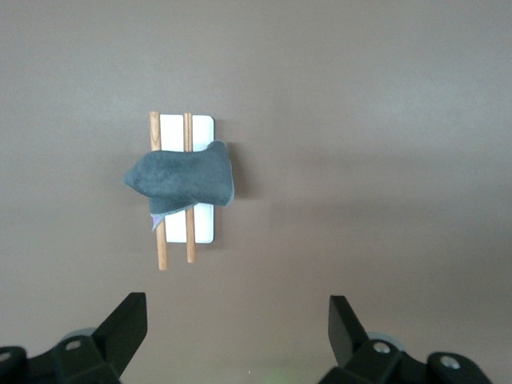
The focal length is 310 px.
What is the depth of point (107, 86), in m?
0.551
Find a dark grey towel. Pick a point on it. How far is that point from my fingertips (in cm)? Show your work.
Where the fingertips would meet: at (239, 312), depth ≈ 16.4 cm
Dark grey towel: at (178, 180), depth ≈ 44.3 cm
Ahead = object depth − fingertip depth = 44.3 − 16.4 = 27.9 cm
Right of the fingertips ≈ -10.4 cm
Down from the fingertips ≈ -8.4 cm
Total distance = √(ahead² + right² + down²) = √(27.9² + (-10.4)² + (-8.4)²) = 30.9 cm
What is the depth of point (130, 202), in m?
0.593
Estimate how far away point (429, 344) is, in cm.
65.7
